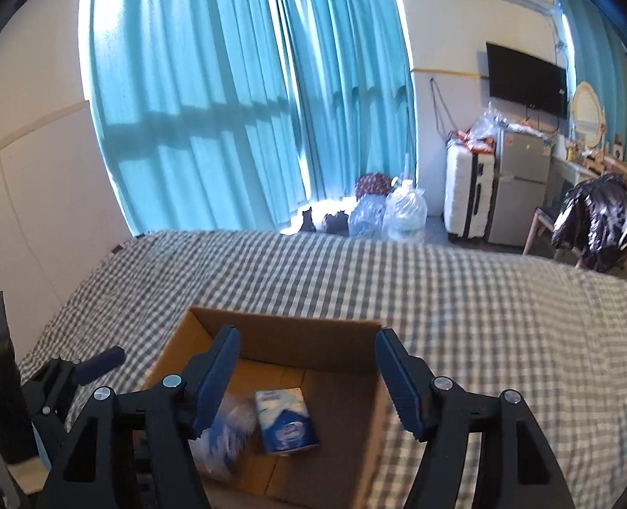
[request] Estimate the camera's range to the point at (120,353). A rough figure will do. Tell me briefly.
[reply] Estimated at 16cm.
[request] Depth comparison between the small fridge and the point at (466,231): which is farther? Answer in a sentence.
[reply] The point at (466,231) is the farther one.
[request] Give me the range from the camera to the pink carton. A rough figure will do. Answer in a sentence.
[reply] This photo doesn't show any pink carton.
